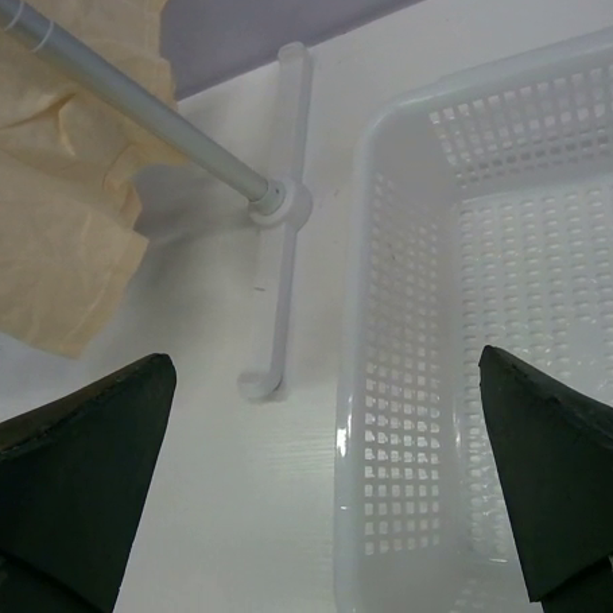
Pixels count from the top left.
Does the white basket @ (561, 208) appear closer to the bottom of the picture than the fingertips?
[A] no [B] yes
A
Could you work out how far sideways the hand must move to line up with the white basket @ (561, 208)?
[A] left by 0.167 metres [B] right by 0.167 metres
B
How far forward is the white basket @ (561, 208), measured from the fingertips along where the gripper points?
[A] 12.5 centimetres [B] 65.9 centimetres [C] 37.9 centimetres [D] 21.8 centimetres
D
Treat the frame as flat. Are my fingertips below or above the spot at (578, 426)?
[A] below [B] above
B
